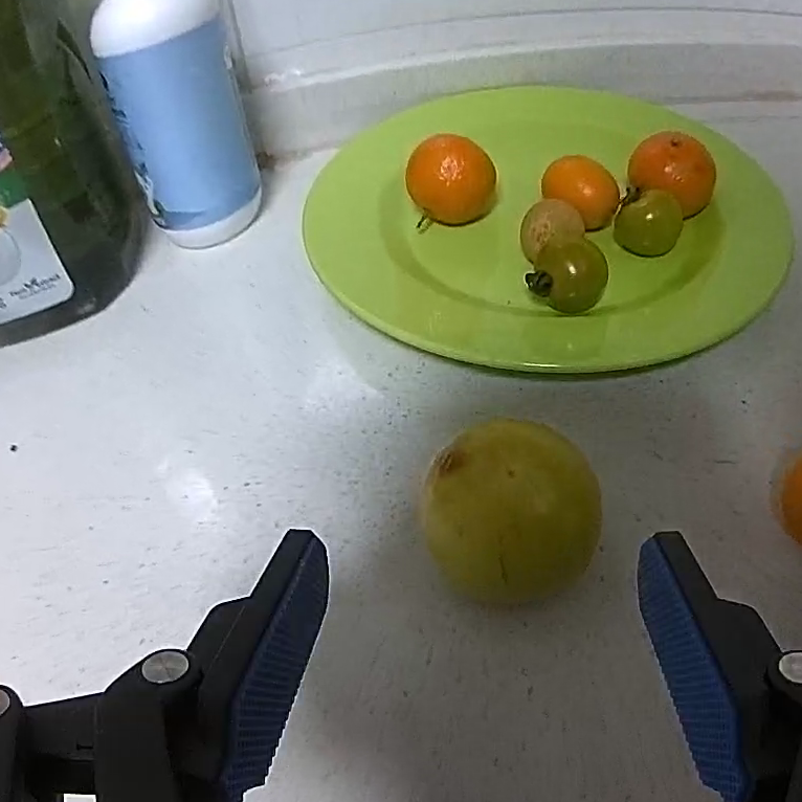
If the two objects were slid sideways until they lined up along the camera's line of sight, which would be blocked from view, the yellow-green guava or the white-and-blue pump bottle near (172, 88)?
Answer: the white-and-blue pump bottle
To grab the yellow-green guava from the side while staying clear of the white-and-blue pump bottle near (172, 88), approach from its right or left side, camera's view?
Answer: right
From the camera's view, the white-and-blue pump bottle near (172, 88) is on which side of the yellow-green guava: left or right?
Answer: left
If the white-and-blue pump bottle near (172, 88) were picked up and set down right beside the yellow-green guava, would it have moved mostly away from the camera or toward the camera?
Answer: toward the camera
